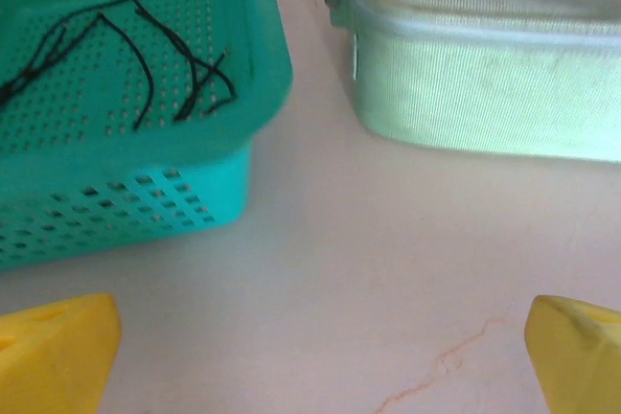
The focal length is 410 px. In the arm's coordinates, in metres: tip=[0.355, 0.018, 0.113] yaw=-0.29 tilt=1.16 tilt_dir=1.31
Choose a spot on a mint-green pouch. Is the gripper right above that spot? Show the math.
Mint-green pouch: pixel (507, 56)
Going straight down, the gripper lands at: (335, 401)
Gap right in the picture: about 0.083 m
Gap up in the picture: about 0.127 m
Picture right, in the arm's axes = (cos(yaw), sin(yaw)) = (cos(-0.29), sin(-0.29)) = (0.958, -0.286)
Picture up, in the arm's axes = (-sin(yaw), cos(yaw)) = (0.286, 0.958)
Move = gap right * picture right + gap up * picture up = 0.083 * (0.958, -0.286) + 0.127 * (0.286, 0.958) = (0.116, 0.098) m
Goal = tip + move = (0.355, 0.018) + (0.116, 0.098) = (0.471, 0.116) m
Distance to move = sqrt(0.116^2 + 0.098^2) = 0.152 m
Lined up (within 0.02 m)? 0.152 >= 0.02, so no
